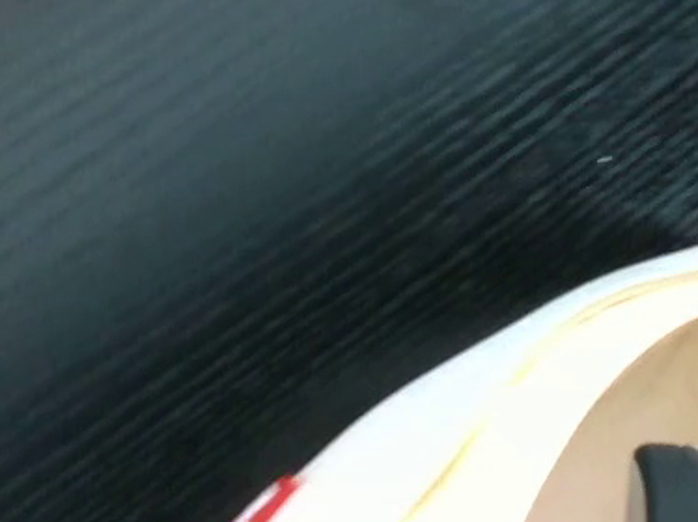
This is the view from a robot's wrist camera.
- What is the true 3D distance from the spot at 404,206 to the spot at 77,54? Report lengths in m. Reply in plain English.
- 0.088 m
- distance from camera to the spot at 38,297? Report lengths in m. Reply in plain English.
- Estimated at 0.271 m.
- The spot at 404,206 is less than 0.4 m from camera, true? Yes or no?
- yes
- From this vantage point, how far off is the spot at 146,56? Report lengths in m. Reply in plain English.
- Close to 0.285 m.
